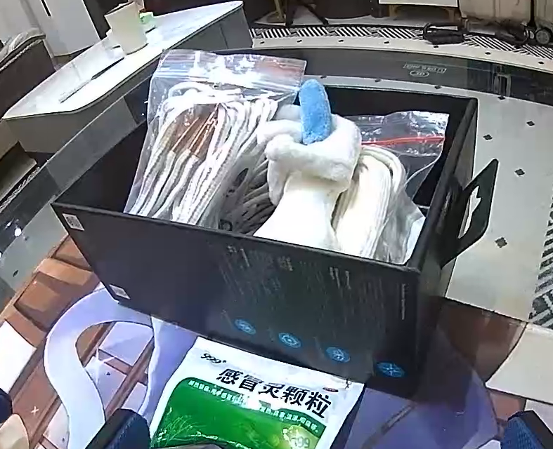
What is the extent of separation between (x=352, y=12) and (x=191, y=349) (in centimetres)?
197.6

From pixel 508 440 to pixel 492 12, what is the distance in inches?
70.16

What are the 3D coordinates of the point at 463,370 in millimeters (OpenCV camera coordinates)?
(78, 59, 160)

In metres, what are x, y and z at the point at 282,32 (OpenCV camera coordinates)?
(0.008, -0.909, 1.892)

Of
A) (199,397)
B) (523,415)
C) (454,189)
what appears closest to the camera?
(523,415)

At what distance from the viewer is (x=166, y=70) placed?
0.211m

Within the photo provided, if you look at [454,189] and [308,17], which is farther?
[308,17]

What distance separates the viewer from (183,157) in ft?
0.651

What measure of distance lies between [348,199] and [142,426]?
118 millimetres

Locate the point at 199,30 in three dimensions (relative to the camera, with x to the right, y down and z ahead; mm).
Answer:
(-203, -500, 1015)

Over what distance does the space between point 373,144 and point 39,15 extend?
145.35 inches

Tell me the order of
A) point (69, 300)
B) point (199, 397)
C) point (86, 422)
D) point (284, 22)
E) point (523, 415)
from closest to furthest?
point (523, 415) → point (199, 397) → point (86, 422) → point (69, 300) → point (284, 22)

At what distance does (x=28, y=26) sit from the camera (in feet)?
9.388

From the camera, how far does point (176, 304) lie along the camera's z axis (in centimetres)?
19.7

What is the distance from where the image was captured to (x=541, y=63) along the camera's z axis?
3.993ft

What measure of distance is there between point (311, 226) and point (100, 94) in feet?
2.783

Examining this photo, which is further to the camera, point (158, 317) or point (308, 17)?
point (308, 17)

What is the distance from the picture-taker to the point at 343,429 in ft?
0.512

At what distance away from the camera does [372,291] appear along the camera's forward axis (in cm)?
12.4

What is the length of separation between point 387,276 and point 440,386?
0.075 meters

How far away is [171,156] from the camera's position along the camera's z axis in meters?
0.199

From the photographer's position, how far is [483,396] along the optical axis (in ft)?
0.489

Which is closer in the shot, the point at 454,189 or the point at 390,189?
the point at 454,189
